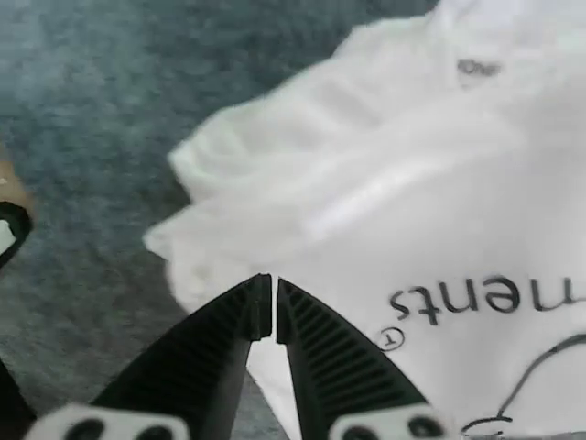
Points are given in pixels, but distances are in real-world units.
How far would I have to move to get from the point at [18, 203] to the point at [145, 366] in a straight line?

~11.5 cm

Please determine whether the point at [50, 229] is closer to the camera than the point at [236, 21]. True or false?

false

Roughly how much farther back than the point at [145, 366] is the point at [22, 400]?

~13.4 cm

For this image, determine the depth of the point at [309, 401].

~8.5 cm

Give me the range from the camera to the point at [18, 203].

~16.3 cm

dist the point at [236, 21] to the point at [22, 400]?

~22.8 cm

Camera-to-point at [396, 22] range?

~12.1 cm

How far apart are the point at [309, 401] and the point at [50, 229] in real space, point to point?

~13.5 cm

